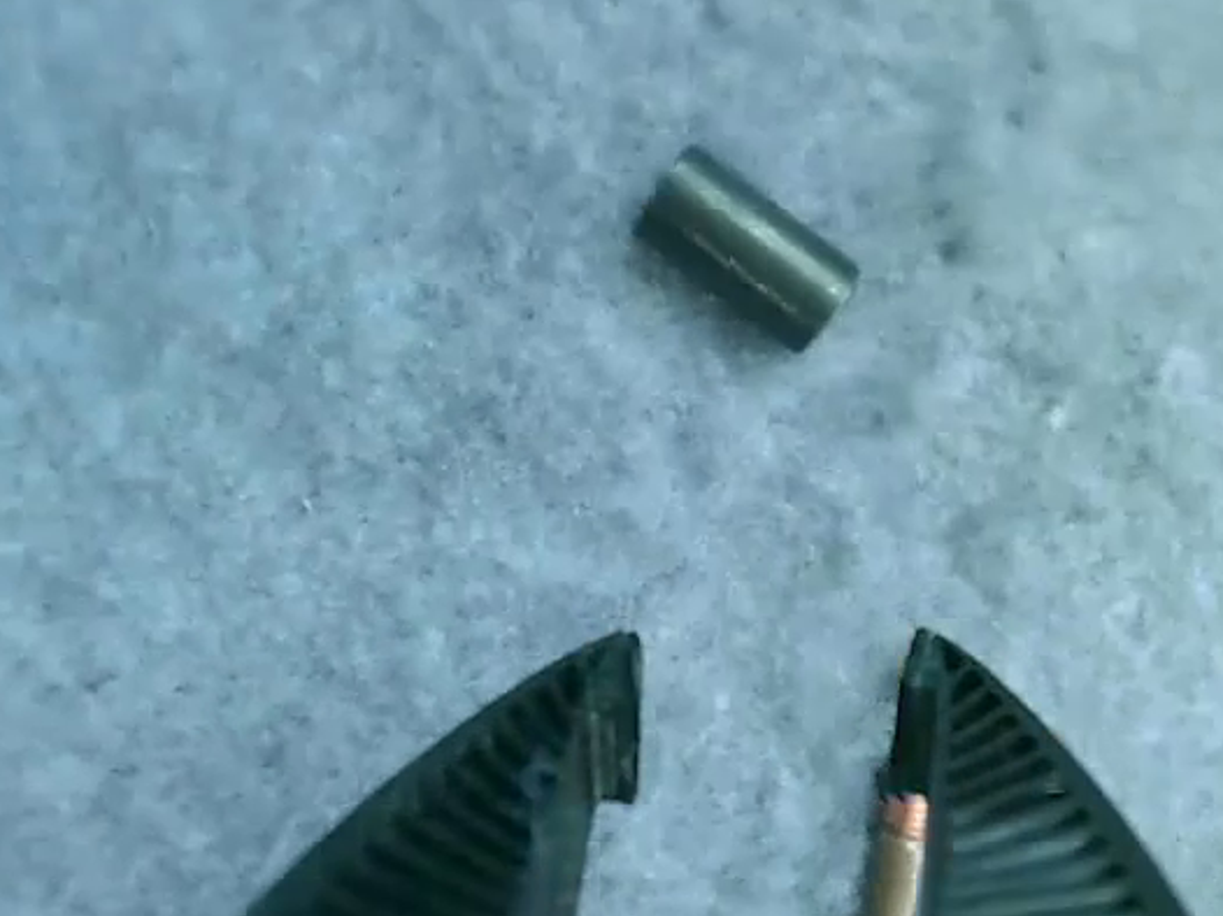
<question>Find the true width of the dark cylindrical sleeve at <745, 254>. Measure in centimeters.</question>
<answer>1.7 cm</answer>
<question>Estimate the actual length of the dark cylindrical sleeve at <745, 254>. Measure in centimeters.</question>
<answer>3.5 cm</answer>
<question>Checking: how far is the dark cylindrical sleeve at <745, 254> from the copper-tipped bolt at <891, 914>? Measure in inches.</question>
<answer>4.4 in</answer>
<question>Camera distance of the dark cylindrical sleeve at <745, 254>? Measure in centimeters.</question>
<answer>16.6 cm</answer>
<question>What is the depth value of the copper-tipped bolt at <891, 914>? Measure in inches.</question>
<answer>6.9 in</answer>
